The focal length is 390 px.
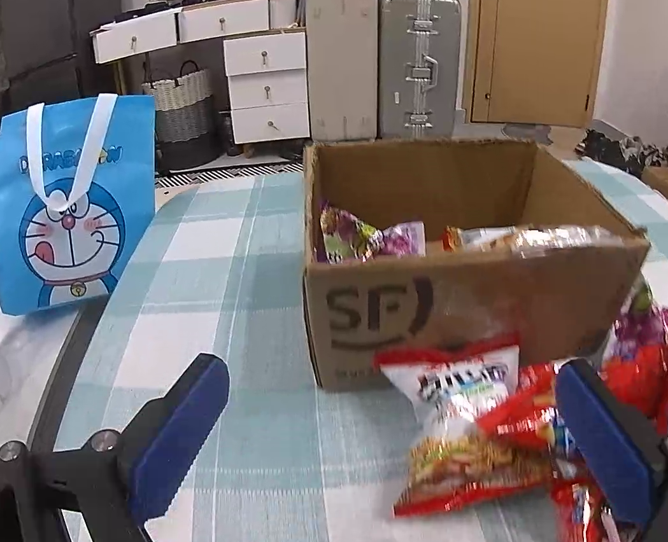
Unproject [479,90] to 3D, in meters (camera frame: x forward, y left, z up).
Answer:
(2.114, -0.869, 1.117)

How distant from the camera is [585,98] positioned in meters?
2.16

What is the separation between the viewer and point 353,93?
162.7 cm

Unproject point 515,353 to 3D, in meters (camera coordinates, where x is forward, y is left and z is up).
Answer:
(0.225, -0.112, -0.054)

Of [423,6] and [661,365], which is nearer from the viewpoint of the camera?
[661,365]

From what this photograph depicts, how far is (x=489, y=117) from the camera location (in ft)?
7.28

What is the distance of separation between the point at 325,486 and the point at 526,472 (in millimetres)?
113

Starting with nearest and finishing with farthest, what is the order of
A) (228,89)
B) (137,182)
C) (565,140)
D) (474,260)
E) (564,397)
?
(564,397) → (474,260) → (137,182) → (228,89) → (565,140)

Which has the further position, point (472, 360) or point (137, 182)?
point (137, 182)

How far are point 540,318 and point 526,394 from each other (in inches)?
2.30

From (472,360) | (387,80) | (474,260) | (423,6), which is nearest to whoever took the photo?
(474,260)

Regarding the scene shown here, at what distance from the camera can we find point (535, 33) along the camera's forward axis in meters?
1.89

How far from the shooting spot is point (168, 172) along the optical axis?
5.867 feet

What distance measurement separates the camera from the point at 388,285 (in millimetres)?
195

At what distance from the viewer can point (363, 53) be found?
151.0 centimetres

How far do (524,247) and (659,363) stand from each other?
0.09 meters

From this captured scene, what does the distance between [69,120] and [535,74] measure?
256.5 cm

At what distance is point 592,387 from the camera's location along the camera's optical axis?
0.08 metres

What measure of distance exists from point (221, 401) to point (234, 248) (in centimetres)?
31.4

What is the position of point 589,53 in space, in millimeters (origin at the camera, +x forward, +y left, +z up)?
(1962, -1709, 1495)

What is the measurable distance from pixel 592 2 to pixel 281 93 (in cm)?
217.0

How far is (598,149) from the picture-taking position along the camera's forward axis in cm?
164.1

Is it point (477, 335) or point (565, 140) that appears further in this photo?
point (565, 140)
